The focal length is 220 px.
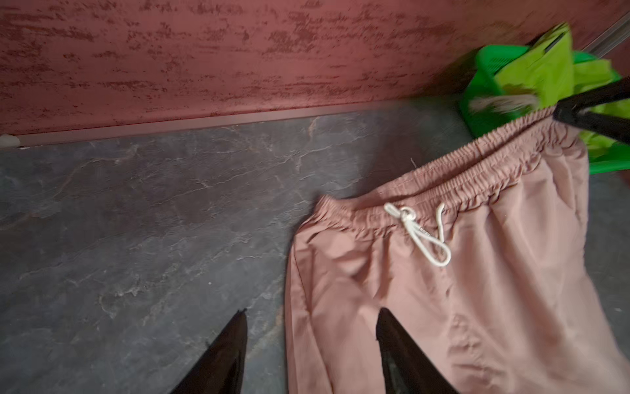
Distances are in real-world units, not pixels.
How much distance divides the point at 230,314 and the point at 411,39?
1.511ft

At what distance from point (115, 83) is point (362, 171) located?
36.3 centimetres

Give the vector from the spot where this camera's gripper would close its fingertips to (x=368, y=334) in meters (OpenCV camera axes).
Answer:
(0.057, 0.078, 0.125)

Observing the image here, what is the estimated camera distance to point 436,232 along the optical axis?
26.8cm

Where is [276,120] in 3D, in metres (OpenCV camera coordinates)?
(-0.061, -0.120, 0.381)

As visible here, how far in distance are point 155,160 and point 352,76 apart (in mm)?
340

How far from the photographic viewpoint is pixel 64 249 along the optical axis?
249mm

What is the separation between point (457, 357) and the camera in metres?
0.257

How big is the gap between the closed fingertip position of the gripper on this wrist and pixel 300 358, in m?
0.173

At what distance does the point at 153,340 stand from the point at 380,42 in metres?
0.475

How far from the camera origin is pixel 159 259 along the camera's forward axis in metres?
0.263

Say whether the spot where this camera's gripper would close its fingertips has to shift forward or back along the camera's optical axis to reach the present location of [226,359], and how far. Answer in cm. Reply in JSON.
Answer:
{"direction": "back", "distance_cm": 2.3}

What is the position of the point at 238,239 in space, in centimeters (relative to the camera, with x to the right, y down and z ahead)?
(-9.7, 5.4, 29.0)

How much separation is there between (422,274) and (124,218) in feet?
1.227

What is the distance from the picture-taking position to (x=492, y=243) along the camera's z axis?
0.819ft

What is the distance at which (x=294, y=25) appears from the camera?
29.0cm

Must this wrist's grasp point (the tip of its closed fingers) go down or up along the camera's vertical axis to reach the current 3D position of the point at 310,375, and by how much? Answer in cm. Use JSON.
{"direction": "down", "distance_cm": 11.6}

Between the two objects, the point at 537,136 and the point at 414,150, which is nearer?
the point at 537,136

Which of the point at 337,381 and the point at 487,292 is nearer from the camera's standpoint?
the point at 337,381

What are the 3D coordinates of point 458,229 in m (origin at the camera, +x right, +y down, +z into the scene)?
(0.174, 0.038, 0.264)

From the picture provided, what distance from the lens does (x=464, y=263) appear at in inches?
10.26

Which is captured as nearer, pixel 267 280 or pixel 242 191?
pixel 267 280

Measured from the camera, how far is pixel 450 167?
0.268 m

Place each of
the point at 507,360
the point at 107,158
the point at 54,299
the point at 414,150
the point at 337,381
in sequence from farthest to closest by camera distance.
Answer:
the point at 414,150, the point at 107,158, the point at 507,360, the point at 54,299, the point at 337,381

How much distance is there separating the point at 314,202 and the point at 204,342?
0.206m

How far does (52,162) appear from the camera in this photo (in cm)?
28.3

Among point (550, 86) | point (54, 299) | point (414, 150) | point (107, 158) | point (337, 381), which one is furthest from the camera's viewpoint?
point (550, 86)
